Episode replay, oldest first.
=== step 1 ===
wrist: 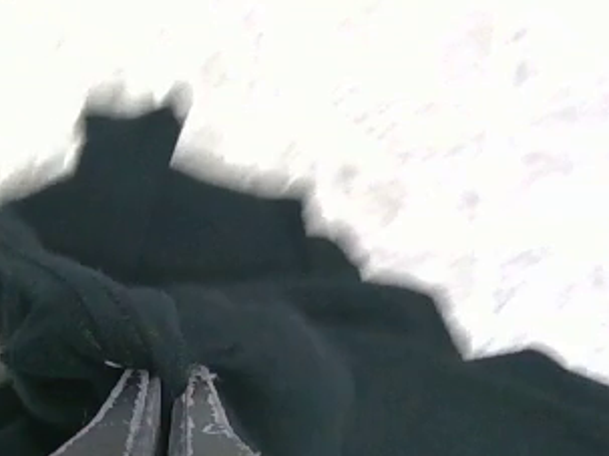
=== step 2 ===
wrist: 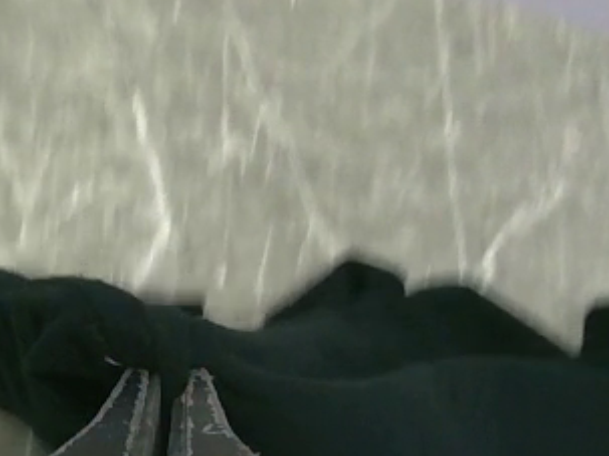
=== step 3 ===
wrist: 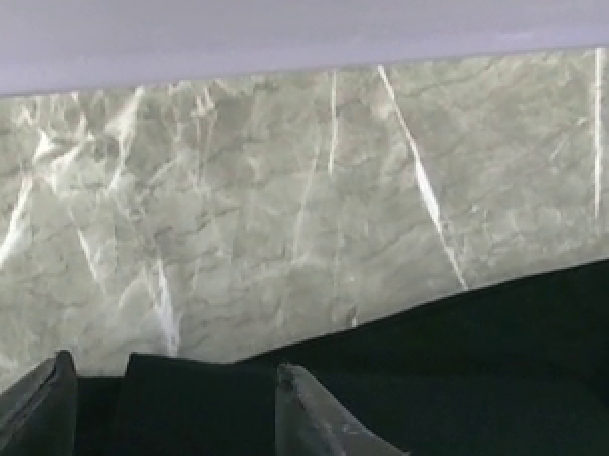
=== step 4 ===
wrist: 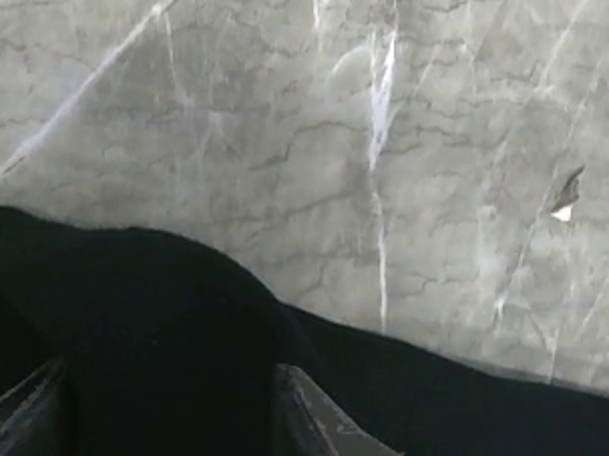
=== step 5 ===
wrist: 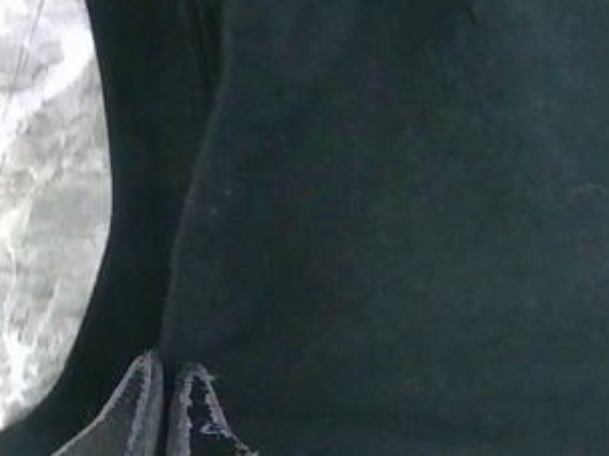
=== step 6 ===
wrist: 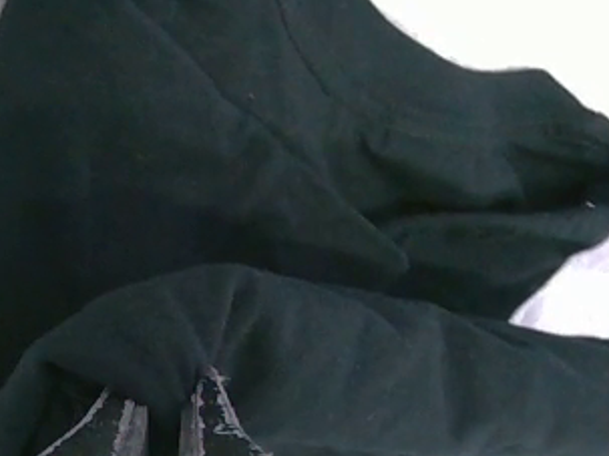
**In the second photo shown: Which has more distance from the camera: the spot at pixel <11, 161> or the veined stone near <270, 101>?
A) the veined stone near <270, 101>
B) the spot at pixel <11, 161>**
A)

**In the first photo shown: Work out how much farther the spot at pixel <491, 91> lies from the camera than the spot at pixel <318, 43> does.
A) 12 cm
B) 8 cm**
A)

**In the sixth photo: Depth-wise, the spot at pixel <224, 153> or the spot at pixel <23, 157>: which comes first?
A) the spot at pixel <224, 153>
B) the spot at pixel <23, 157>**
B)

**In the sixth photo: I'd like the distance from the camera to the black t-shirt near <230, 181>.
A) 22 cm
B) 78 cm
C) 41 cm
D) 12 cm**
A)

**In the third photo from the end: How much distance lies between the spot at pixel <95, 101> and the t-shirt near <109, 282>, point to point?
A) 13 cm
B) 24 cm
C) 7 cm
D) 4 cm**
D)

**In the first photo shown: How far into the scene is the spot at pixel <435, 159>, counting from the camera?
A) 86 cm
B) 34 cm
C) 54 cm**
C)

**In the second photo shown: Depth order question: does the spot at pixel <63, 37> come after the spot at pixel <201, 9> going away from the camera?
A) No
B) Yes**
A)

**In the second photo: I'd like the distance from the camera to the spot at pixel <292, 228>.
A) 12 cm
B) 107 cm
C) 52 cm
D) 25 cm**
C)

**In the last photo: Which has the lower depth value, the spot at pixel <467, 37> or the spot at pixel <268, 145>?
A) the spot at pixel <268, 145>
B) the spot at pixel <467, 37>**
A)

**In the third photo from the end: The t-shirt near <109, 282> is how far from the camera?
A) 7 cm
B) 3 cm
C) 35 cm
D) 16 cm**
D)

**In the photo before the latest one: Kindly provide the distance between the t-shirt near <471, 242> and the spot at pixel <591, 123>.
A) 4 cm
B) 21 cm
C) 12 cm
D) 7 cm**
A)

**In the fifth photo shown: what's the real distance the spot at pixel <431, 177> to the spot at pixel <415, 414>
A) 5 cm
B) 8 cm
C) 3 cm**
A)

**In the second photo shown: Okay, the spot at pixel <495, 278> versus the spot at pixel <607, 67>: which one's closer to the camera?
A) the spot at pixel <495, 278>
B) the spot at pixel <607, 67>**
A)

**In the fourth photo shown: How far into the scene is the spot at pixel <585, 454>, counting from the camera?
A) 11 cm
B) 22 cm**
B)

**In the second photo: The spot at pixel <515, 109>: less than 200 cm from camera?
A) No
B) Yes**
B)

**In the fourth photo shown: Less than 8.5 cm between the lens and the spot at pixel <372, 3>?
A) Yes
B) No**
B)

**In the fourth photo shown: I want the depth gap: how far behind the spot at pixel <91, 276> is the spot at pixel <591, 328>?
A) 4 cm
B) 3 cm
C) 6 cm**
C)

